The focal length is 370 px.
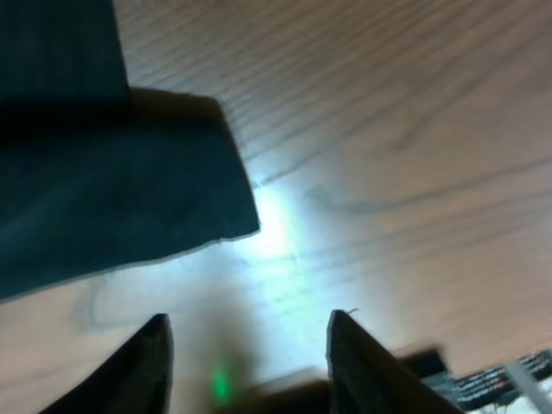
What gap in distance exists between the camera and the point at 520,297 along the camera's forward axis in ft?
0.993

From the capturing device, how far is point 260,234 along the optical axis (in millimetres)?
221

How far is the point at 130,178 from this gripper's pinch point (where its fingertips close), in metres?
0.118

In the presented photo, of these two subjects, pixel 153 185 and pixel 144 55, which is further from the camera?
pixel 153 185

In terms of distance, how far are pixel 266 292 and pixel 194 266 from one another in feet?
0.176

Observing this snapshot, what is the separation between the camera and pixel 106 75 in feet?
0.512

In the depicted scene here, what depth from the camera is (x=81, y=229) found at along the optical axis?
19.2cm

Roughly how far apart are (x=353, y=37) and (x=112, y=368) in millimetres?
160

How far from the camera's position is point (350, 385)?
0.259 ft

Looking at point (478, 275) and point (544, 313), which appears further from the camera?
point (544, 313)

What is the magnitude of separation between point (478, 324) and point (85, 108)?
325 millimetres

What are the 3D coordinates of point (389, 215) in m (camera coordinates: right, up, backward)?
(0.068, -0.005, -0.231)

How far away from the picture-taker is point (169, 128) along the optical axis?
17.3 cm

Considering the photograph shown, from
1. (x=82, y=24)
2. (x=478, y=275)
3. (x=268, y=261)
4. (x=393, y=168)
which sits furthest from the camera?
(x=478, y=275)

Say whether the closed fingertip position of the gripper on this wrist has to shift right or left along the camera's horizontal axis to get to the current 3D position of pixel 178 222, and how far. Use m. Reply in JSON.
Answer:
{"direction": "left", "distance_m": 0.046}

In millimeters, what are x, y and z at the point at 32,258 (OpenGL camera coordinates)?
(-136, -29, -197)

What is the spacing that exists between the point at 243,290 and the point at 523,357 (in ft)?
0.933

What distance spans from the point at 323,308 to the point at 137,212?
0.149 m

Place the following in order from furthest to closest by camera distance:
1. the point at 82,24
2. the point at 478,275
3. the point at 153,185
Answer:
the point at 478,275
the point at 153,185
the point at 82,24

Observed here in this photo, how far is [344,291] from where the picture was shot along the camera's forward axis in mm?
262

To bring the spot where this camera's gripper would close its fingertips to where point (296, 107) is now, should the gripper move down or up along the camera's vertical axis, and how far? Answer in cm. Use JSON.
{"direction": "up", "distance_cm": 8.2}

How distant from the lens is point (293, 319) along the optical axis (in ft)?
0.886

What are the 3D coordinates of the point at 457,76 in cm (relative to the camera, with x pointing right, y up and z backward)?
(8.8, 6.4, -18.8)

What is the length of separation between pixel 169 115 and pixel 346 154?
0.093 meters

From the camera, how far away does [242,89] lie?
0.171 metres

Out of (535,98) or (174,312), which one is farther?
(174,312)

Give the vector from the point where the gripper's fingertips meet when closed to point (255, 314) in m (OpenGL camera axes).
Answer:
(-0.007, -0.040, -0.165)
